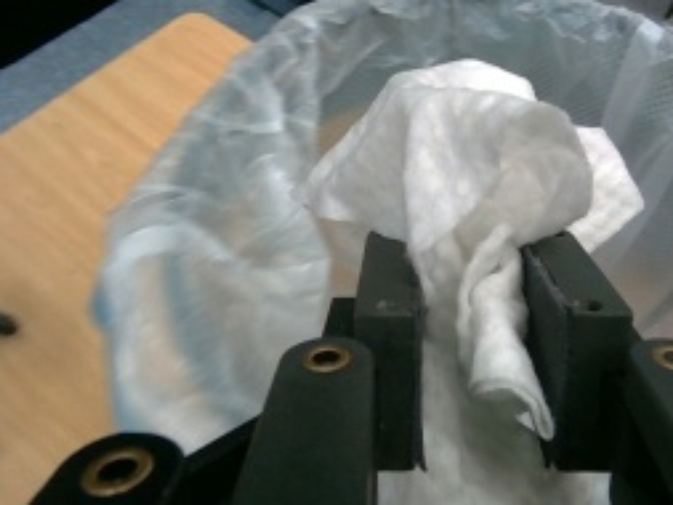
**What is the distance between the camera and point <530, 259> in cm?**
8.4 cm

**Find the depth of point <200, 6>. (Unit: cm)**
154.8 cm

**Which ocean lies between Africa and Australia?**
The Indian Ocean lies between Africa and Australia.

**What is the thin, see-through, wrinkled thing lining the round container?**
A plastic bag liner

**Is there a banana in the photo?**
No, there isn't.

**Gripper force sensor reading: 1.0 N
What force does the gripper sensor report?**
1.0 N

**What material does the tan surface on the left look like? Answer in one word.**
Wood

